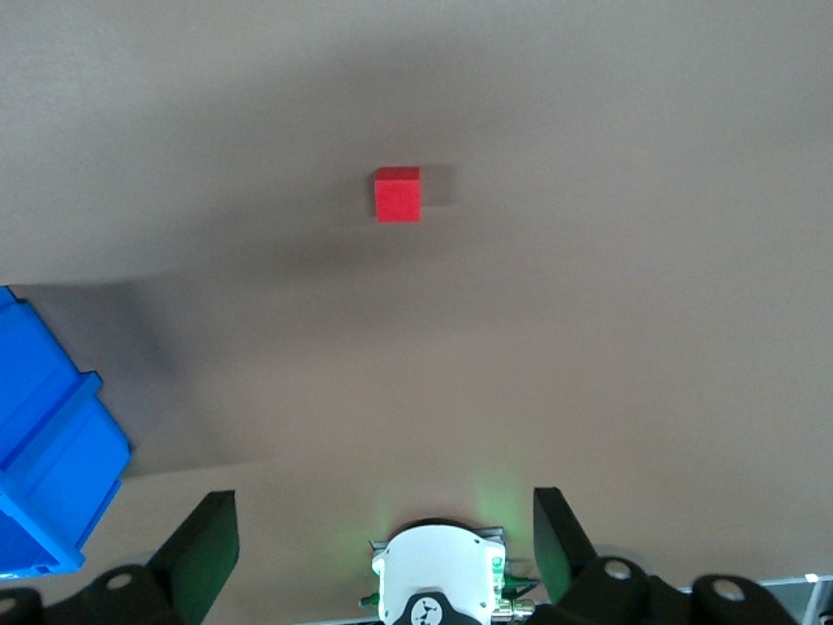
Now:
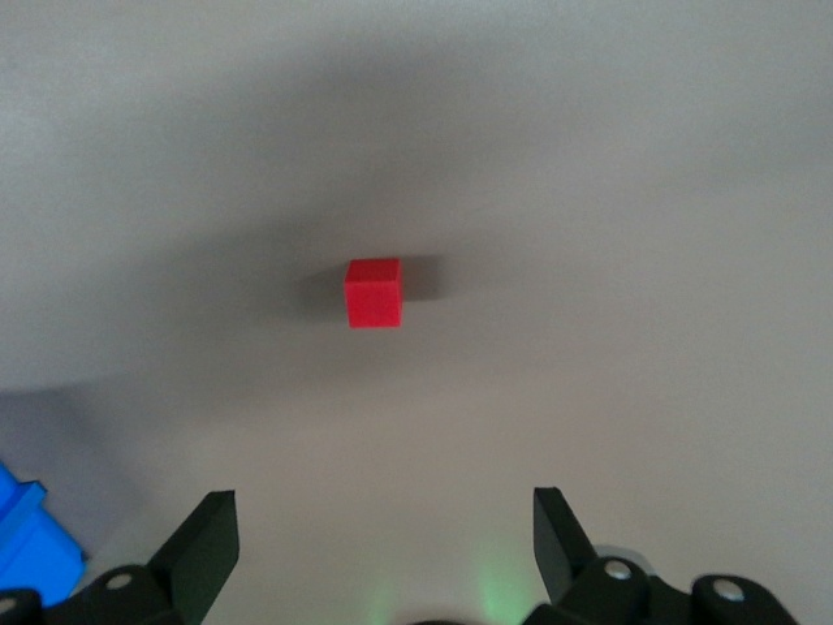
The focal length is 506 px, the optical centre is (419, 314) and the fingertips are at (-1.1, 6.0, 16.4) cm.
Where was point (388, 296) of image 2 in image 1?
[410, 194]
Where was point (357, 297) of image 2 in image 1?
[384, 194]
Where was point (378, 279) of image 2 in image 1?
[402, 178]
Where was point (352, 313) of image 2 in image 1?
[379, 207]
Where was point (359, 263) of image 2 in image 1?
[386, 169]
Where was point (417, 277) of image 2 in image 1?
[435, 182]
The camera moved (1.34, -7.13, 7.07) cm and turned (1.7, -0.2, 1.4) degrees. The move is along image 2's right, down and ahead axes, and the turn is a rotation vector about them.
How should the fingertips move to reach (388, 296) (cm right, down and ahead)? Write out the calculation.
In image 1: (410, 194)
Lens distortion: small
Corrected for the turn = (410, 194) rotated by (-1.7, 0.2, -1.4) degrees = (409, 210)
Parallax in y = 210 - 296 = -86 px
Pixels from centre = 210 - 314 = -104 px
Depth = (focal length * move down - pixels from centre * move ahead) / parallax = (506 * (-7.13) - (-104) * 7.07) / (-86) = (-3607.78 - (-735.28)) / (-86) = -2872.5 / (-86) = 33.4 cm
Right of the camera = (x - centre x) * depth / focal length = (388 - 419) * 33.4 / 506 = -2.0 cm
Down from the camera = (y - centre y) * depth / focal length = (296 - 314) * 33.4 / 506 = -1.2 cm
Offset = (right, down, depth) - fingertips = (-2.0, -1.2, 33.4) - (-1.1, 6.0, 16.4) = (-0.9, -7.2, 17.0) cm
Would the fingertips close on that exact spot? no
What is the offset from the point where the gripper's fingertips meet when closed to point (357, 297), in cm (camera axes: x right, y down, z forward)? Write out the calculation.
In image 1: (384, 194)
Lens distortion: small
Corrected for the turn = (384, 194) rotated by (-1.7, 0.2, -1.4) degrees = (383, 211)
Parallax in y = 211 - 297 = -86 px
Pixels from centre = 211 - 314 = -103 px
Depth = (focal length * move down - pixels from centre * move ahead) / parallax = (506 * (-7.13) - (-103) * 7.07) / (-86) = (-3607.78 - (-728.21)) / (-86) = -2879.57 / (-86) = 33.5 cm
Right of the camera = (x - centre x) * depth / focal length = (357 - 419) * 33.5 / 506 = -4.1 cm
Down from the camera = (y - centre y) * depth / focal length = (297 - 314) * 33.5 / 506 = -1.1 cm
Offset = (right, down, depth) - fingertips = (-4.1, -1.1, 33.5) - (-1.1, 6.0, 16.4) = (-3.0, -7.1, 17.1) cm
Would the fingertips close on that exact spot? no
